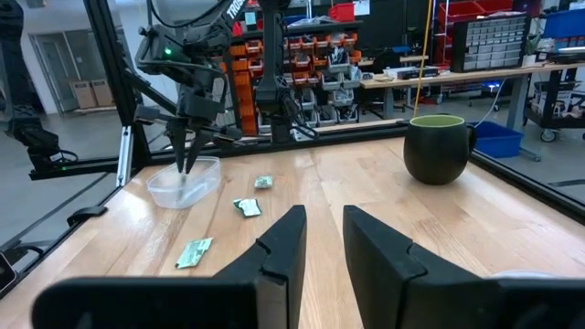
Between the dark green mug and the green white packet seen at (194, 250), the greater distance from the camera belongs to the dark green mug.
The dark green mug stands 104 millimetres high.
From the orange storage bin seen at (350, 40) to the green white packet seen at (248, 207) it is 2126 millimetres.
